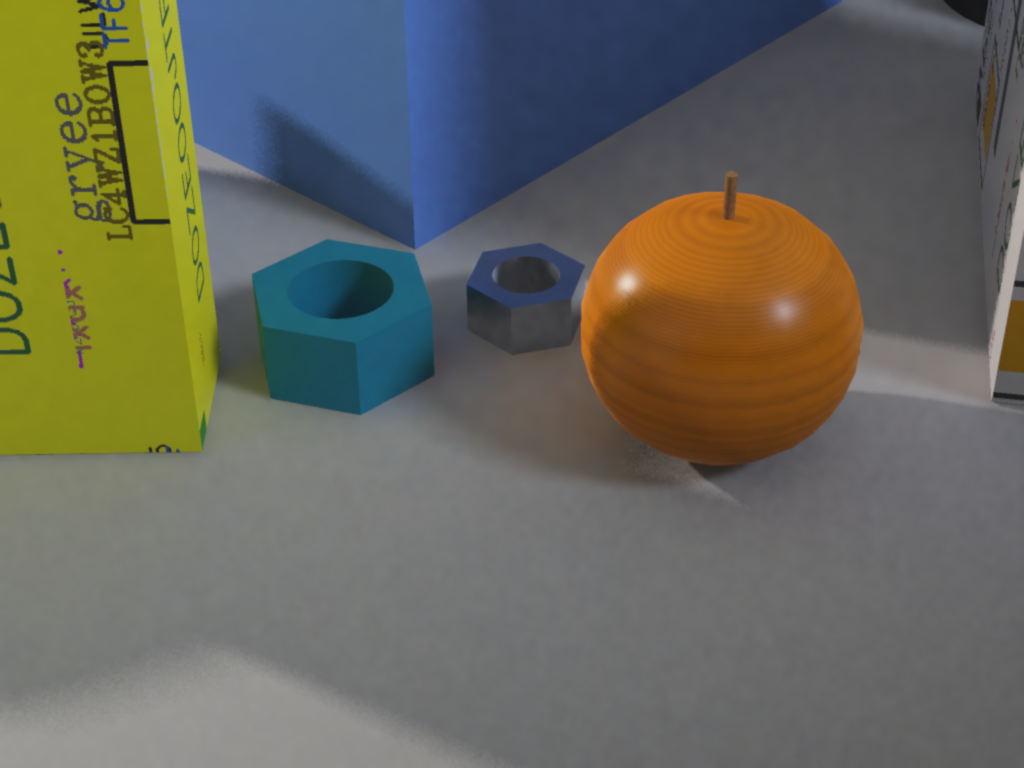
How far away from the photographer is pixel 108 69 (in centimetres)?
34.4

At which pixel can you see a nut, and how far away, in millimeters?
(525,298), 424 millimeters

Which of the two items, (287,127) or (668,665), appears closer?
(668,665)

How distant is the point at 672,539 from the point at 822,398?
43 mm

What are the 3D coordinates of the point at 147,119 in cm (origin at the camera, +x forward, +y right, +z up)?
(35.1, -7.1, 5.1)

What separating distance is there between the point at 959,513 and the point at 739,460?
48mm

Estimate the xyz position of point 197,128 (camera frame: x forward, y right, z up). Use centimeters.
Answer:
(51.0, -8.9, 7.2)

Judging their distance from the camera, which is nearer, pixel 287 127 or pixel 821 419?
pixel 821 419

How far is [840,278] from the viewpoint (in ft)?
1.223

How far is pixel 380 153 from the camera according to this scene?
45.9cm

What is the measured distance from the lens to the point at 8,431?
395 millimetres

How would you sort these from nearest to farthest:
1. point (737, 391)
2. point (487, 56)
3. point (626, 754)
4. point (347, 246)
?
point (626, 754) → point (737, 391) → point (347, 246) → point (487, 56)

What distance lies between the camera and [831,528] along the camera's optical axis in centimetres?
37.9

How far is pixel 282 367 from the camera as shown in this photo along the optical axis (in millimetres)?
409

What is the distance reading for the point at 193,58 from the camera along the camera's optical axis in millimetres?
496

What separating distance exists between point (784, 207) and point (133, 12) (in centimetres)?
14.0

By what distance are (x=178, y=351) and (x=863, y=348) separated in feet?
0.530

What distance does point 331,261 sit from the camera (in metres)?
0.426
